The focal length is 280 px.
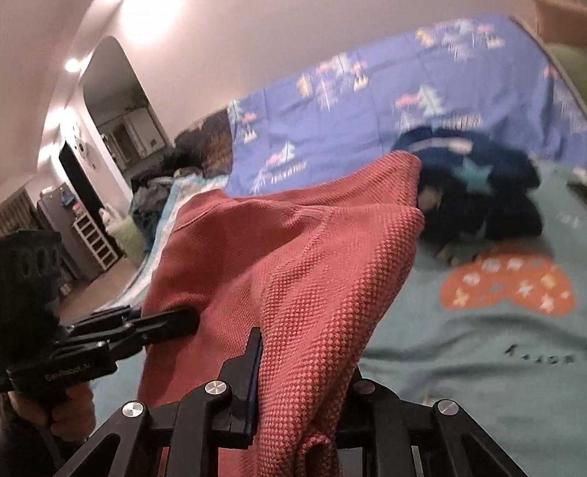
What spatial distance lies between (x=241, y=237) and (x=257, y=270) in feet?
0.092

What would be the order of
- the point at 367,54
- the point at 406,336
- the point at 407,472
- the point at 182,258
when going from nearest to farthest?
1. the point at 407,472
2. the point at 182,258
3. the point at 406,336
4. the point at 367,54

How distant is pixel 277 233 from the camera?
0.510 ft

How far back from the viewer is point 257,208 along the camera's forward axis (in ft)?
0.551

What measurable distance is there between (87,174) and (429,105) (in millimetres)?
3669

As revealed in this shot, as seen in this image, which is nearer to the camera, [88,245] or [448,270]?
[448,270]

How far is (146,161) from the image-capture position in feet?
11.379

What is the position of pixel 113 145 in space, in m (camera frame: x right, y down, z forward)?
(-2.529, -1.394, 3.158)

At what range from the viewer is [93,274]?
3.490 metres

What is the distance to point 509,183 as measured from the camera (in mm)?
237

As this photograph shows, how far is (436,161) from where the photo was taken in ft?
0.885

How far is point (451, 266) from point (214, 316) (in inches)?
9.47

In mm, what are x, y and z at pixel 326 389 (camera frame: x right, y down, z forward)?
(9, 41, 67)

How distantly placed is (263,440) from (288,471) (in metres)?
0.012

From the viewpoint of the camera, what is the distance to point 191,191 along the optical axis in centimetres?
131.1

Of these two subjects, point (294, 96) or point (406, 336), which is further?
point (294, 96)

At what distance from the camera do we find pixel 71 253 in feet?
10.647

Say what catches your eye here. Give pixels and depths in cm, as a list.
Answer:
- sheet [512, 353]: 14.7 cm
- dark blue star-patterned garment [481, 187]: 25.6 cm
